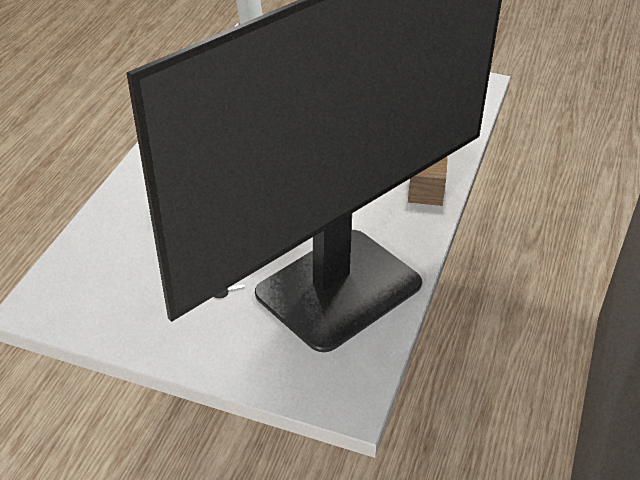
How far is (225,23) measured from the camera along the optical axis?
10.289ft

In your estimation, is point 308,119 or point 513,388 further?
point 513,388

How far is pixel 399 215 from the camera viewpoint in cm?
147.0

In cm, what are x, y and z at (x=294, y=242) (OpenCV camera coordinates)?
(-3.5, 0.3, 119.0)

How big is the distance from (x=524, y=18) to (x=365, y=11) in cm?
230.9

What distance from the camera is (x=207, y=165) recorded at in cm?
99.2

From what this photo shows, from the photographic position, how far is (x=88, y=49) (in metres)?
3.003

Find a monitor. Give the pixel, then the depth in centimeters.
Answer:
(305,149), 109.9 centimeters

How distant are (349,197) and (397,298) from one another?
19.1cm

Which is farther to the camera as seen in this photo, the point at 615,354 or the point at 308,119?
the point at 615,354

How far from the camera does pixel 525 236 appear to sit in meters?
2.340

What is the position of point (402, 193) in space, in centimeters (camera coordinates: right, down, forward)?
(14.2, -8.0, 151.1)

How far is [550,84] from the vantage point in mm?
2867

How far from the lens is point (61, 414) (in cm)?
191.7

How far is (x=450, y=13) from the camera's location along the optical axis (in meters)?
1.155

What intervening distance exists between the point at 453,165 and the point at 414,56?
44.5 cm

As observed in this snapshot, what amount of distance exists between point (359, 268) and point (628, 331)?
1.554 ft

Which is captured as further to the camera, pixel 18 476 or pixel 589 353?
pixel 589 353
